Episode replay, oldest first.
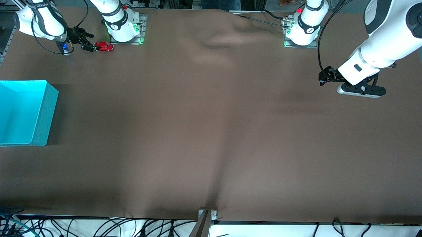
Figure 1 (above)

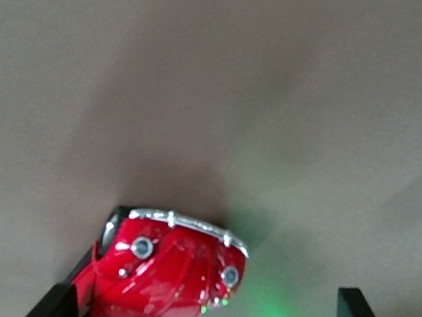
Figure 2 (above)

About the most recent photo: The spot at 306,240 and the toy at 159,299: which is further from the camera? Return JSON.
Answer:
{"estimate": "spot at 306,240"}
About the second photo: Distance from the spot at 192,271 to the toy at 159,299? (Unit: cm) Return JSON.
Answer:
{"estimate_cm": 1.4}
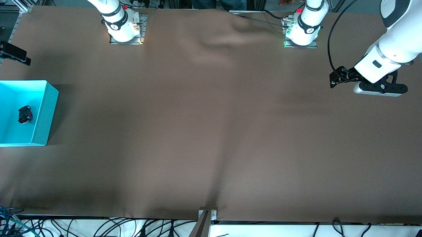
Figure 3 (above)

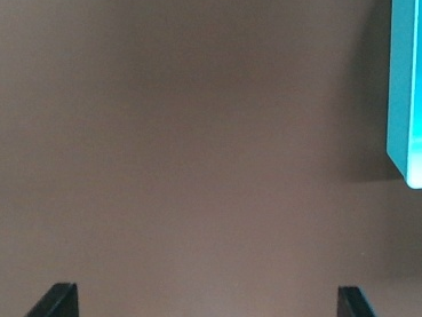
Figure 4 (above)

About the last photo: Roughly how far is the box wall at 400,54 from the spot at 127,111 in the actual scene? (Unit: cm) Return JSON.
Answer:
{"estimate_cm": 39.0}
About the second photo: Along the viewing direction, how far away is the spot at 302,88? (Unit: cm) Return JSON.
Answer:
{"estimate_cm": 11.9}
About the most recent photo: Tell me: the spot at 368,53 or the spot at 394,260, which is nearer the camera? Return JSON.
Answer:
{"estimate": "spot at 368,53"}
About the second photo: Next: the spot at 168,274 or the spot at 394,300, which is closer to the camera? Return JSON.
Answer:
{"estimate": "spot at 168,274"}
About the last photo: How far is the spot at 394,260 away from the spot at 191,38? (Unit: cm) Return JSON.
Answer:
{"estimate_cm": 49.5}
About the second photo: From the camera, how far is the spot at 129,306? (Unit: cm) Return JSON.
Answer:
{"estimate_cm": 14.4}
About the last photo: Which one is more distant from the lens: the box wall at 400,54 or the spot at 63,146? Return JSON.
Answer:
{"estimate": "spot at 63,146"}
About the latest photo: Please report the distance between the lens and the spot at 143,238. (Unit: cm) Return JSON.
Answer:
{"estimate_cm": 72.5}
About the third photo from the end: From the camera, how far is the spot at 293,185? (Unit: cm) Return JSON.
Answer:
{"estimate_cm": 14.8}
